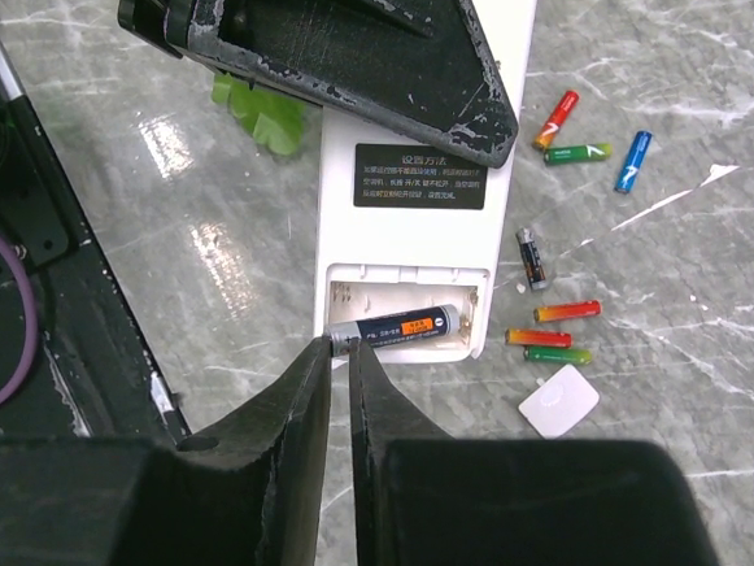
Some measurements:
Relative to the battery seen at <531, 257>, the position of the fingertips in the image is lower.
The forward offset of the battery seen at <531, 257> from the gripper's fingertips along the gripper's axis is 6.3 in.
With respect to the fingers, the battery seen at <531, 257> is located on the right.
